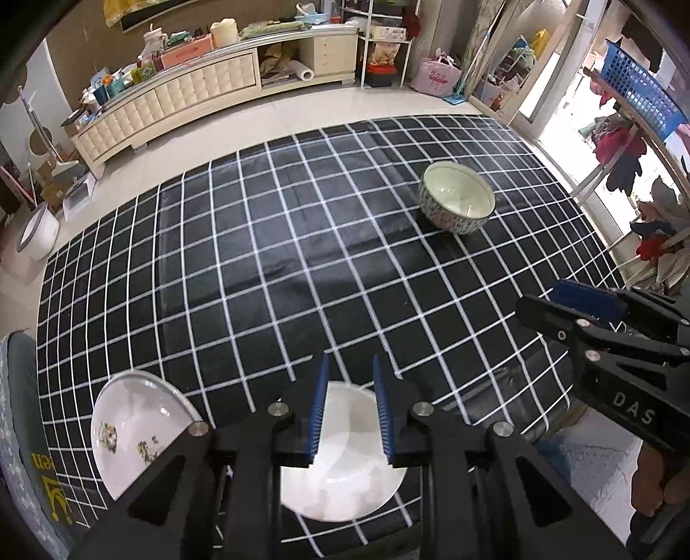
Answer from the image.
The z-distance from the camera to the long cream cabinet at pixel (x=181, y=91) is 895mm.
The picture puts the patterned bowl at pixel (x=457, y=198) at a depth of 356mm.
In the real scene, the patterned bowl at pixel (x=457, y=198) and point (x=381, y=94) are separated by 1445mm, point to point.
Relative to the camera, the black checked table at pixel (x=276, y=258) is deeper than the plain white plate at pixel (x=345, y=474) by 107mm.
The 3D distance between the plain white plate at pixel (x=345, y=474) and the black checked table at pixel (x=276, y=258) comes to 251mm.
